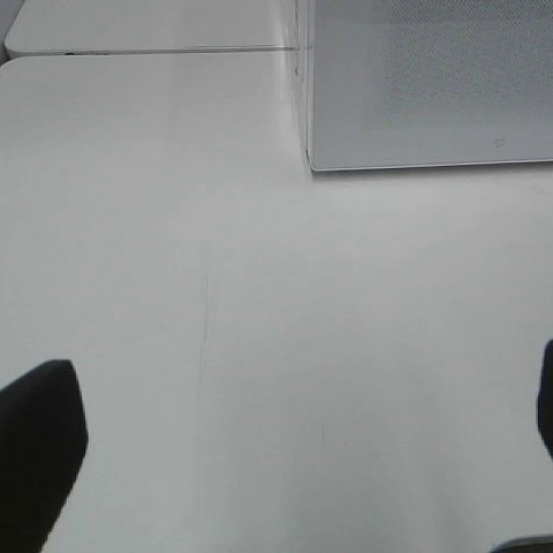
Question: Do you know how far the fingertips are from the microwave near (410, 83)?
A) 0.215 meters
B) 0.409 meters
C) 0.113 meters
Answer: B) 0.409 meters

